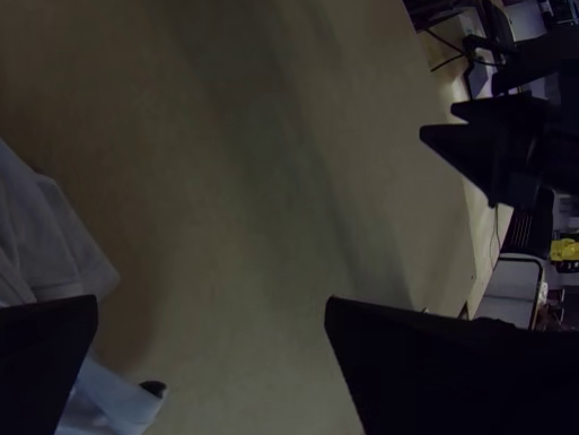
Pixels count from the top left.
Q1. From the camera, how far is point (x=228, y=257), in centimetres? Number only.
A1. 27.4

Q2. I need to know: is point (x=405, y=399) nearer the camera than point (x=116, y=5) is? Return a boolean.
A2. true

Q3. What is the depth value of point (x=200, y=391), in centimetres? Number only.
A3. 25.7

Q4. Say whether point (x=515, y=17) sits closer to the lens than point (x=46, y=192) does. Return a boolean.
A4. false

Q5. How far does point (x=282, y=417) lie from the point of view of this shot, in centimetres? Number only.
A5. 31.6

